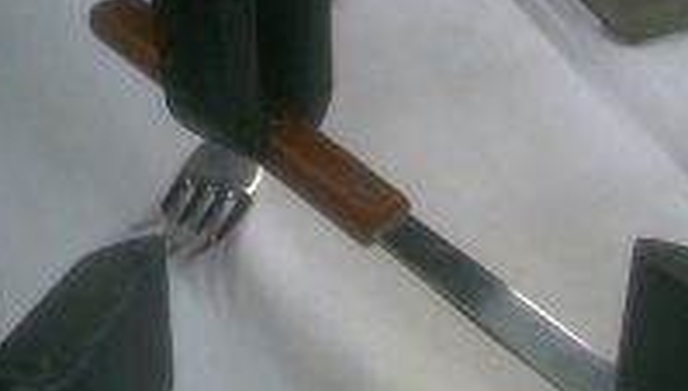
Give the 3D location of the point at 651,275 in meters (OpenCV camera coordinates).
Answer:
(0.038, 0.010, 0.094)

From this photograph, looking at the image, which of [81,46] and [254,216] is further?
[81,46]

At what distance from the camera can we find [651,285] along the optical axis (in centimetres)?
9.4

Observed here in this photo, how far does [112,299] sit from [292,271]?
0.433 ft

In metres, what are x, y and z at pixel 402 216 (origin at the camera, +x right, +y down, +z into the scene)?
(0.012, 0.005, 0.159)

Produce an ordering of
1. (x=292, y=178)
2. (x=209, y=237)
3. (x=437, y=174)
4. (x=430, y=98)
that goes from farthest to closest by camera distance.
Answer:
(x=430, y=98)
(x=437, y=174)
(x=209, y=237)
(x=292, y=178)

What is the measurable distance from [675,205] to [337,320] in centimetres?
12.1

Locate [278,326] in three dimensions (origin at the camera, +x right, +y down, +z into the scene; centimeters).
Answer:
(-1.8, 3.6, 20.1)

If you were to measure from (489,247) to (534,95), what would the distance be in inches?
2.86

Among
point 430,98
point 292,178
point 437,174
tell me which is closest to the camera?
point 292,178

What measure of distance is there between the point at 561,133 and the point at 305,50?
0.125m

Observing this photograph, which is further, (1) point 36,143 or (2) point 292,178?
(1) point 36,143

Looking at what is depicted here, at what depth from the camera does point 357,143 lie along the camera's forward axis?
0.247 meters

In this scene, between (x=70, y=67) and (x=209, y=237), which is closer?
(x=209, y=237)

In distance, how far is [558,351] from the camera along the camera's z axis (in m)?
0.145

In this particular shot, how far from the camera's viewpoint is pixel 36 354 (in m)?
0.069

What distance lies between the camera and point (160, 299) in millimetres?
94

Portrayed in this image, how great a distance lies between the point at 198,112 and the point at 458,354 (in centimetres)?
9.6

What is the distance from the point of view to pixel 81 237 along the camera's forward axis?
211 mm

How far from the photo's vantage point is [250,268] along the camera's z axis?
21.1 cm

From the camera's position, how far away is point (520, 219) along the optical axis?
9.24 inches

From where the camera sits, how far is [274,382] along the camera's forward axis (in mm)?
190

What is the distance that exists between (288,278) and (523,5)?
161 mm
